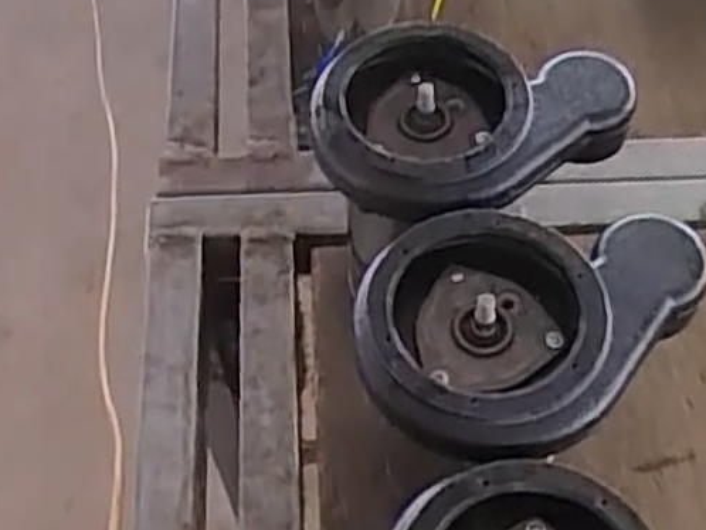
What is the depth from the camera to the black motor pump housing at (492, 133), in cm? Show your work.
Edges: (309, 113), (633, 113)
Physical size across the line of sight ≈ 17.5 cm
Size in the image = 633 - 309 = 324 px
Focal length ≈ 1010 px
Distance from the camera = focal length × physical size / size in the image = 1010 × 17.5 / 324 = 54.6 cm
